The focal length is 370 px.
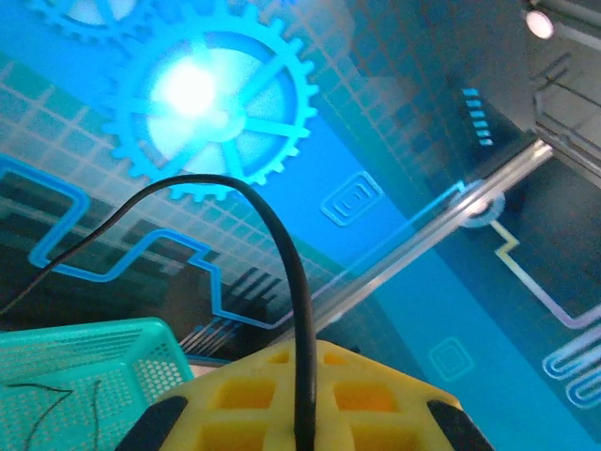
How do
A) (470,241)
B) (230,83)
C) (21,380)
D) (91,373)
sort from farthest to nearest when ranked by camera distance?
(470,241) > (91,373) > (21,380) > (230,83)

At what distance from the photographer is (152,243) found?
1.964 ft

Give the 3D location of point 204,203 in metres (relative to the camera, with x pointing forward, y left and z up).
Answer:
(0.586, 0.154, 0.034)

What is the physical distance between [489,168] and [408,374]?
1.670ft

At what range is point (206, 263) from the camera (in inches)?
27.04

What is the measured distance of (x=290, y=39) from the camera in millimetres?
456

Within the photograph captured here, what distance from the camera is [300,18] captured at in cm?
44.3

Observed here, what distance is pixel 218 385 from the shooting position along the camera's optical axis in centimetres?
6.8

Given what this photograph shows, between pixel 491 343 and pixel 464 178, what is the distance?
0.362m

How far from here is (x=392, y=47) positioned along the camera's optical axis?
0.522 meters

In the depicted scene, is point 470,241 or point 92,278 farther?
point 470,241

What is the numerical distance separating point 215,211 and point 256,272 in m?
0.209

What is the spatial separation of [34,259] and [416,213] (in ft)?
2.426

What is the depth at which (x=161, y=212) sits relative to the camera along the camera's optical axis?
1.845ft

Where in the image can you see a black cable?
(293, 282)

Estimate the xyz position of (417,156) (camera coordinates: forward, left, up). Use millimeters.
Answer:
(713, -229, 134)

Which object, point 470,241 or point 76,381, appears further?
point 470,241

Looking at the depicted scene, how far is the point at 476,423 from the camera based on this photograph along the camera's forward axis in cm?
72.3
